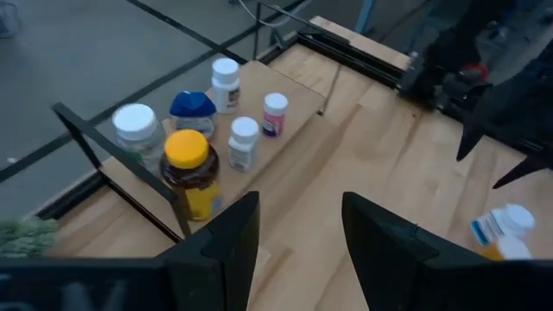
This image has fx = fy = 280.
depth from camera for pixel (187, 74)
A) 1.995 m
B) 4.302 m
C) 0.429 m
D) 0.925 m
A
From this vantage point, how far off is pixel (58, 83)?
A) 1.770 m
B) 0.921 m
A
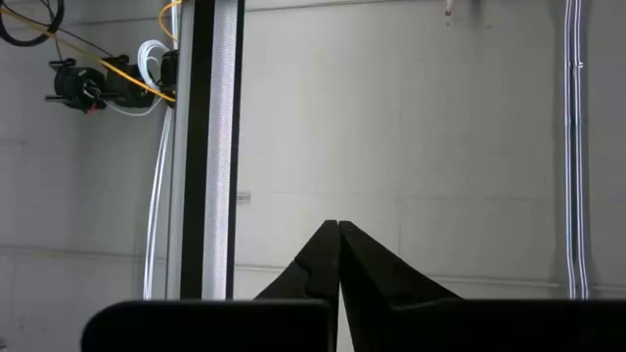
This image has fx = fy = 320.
depth from camera for pixel (299, 194)
A) 2.389 m
B) 1.204 m
C) 0.607 m
D) 4.738 m
C
From this vantage point, how far off is pixel (381, 280)?
A) 0.035 m
B) 0.066 m
B
